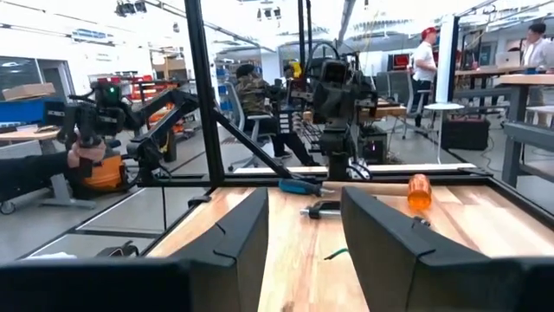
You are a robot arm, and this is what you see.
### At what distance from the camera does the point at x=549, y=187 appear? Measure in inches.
The z-distance from the camera to the point at x=549, y=187 is 87.0 inches.

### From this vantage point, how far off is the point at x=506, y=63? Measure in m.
From the viewpoint of this photo, the point at x=506, y=63 is 4.302 meters away.

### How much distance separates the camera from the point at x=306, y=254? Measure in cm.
Looking through the camera, the point at x=306, y=254 is about 48.7 centimeters away.

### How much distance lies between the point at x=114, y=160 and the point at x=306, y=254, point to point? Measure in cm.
Straight-line distance, the point at x=114, y=160 to the point at x=306, y=254: 328.4 centimeters.

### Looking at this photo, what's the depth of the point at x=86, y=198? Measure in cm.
Looking through the camera, the point at x=86, y=198 is about 324.8 centimeters away.

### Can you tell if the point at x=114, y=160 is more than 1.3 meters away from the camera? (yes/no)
Yes

